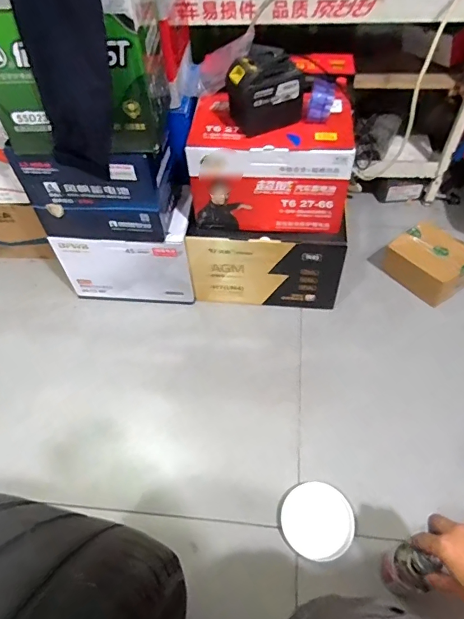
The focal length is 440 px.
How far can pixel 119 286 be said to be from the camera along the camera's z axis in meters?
0.985

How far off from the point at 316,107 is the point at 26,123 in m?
0.452

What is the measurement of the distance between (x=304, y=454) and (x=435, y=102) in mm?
916

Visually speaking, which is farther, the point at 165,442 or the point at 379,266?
the point at 379,266

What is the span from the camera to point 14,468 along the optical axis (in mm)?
797

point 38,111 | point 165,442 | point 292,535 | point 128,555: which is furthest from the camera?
point 165,442

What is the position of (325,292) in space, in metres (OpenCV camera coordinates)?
(0.202, -0.036, 0.947)

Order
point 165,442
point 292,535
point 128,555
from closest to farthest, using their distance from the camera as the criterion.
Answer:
point 128,555, point 292,535, point 165,442

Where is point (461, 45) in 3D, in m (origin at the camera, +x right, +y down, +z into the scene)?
(0.458, -0.527, 0.871)

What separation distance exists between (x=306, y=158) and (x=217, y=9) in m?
0.354

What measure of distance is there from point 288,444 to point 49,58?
70.5 centimetres

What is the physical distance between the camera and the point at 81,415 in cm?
87.2

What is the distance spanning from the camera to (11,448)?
827 millimetres

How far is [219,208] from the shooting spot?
0.822m

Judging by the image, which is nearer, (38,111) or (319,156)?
(38,111)

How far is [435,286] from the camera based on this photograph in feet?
3.067

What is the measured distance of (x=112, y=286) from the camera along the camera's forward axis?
3.220 feet

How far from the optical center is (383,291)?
1023mm

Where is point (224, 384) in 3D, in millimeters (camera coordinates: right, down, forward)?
(-14, 151, 874)

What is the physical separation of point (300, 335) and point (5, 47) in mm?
704

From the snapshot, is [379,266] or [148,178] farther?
[379,266]

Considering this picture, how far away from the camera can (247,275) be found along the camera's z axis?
3.031 feet

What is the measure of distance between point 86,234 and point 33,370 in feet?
1.056
